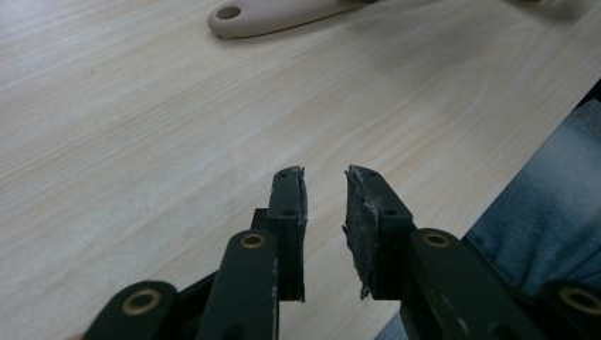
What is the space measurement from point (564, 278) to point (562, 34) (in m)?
0.193

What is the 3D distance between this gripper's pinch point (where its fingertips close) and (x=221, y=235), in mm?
57

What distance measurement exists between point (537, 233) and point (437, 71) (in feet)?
0.530

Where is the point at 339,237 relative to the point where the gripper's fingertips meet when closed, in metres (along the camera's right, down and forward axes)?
(0.009, 0.025, 0.036)

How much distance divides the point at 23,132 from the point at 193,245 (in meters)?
0.094

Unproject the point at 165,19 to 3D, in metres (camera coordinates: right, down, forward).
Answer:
(-0.079, -0.088, 0.178)

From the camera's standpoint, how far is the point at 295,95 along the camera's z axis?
176 mm

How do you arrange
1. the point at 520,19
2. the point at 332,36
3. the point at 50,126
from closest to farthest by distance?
the point at 50,126
the point at 332,36
the point at 520,19

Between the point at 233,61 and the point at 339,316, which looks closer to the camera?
the point at 339,316

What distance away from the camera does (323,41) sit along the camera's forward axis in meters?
0.195

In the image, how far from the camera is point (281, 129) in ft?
0.543

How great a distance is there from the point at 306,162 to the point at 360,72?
0.237 ft

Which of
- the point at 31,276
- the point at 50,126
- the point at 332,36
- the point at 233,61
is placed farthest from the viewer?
the point at 332,36

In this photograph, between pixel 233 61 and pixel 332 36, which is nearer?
pixel 233 61

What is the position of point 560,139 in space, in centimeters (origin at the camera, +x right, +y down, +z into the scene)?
(22.0, -2.6, 25.8)

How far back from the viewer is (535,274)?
0.794 feet

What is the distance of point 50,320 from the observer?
0.116 m

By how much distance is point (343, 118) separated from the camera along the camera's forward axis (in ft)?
0.577

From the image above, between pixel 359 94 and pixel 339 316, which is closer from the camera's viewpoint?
pixel 339 316

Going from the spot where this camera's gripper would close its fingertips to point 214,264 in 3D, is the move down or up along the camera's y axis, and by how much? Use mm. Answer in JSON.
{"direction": "down", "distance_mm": 34}

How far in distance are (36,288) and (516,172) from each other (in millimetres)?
245

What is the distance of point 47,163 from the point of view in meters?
0.136

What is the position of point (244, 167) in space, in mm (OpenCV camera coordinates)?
(-28, -1, 153)

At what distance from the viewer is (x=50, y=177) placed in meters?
0.134

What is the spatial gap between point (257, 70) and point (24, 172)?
12.0cm

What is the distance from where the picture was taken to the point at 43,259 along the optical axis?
0.123 meters

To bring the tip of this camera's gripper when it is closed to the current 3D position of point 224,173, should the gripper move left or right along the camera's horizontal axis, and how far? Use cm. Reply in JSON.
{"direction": "left", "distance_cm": 4.7}
